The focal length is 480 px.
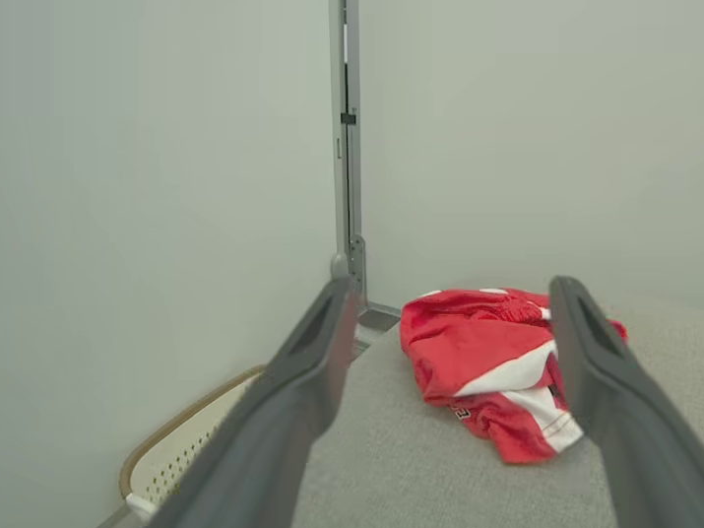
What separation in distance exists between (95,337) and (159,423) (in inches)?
6.46

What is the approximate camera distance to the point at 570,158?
0.771 metres

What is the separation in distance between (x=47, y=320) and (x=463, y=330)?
41.8 centimetres

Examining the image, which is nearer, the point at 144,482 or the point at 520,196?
the point at 144,482

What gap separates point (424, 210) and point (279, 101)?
1.188 ft

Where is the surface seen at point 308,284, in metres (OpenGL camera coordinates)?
(-0.076, -0.037, -0.902)

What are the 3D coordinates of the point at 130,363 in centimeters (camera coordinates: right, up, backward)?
(-26.1, -12.0, -61.8)

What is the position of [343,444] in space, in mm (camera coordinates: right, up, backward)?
(-6, -132, -355)

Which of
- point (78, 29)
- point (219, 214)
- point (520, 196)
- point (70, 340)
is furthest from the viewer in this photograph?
point (520, 196)

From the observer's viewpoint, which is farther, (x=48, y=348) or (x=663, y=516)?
(x=48, y=348)

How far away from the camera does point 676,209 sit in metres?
0.700

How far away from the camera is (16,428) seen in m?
0.519

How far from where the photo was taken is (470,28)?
2.609ft

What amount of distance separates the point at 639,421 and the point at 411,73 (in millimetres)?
902

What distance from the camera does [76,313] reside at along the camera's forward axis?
55.3cm

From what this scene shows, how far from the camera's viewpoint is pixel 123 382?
2.021ft

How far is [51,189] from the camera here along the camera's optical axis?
507 mm

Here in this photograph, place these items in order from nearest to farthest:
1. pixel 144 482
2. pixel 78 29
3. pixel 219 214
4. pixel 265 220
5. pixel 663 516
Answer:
pixel 663 516 → pixel 78 29 → pixel 144 482 → pixel 219 214 → pixel 265 220

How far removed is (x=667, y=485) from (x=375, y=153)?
963 millimetres

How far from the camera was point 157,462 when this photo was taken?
0.638 meters

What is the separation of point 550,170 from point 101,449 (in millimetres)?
768

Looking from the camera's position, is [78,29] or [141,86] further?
[141,86]

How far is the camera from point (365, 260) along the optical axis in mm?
1097
